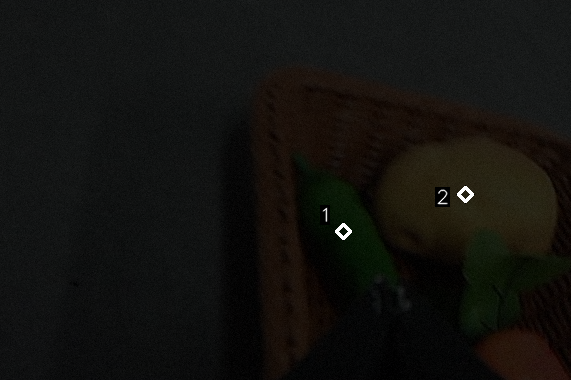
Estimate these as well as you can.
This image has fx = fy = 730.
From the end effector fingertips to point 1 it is 18.2 centimetres.
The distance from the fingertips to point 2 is 19.8 centimetres.
